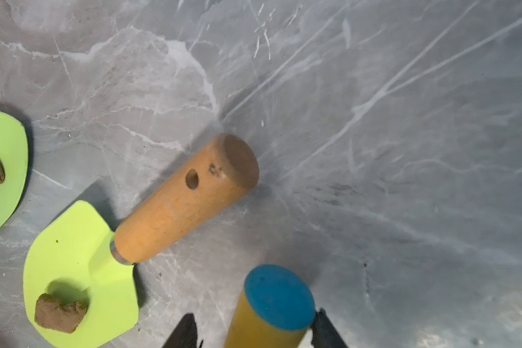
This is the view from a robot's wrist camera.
farther object (the blue end cap | the bright metal ferrule) = the bright metal ferrule
the blue end cap est. width = 25 mm
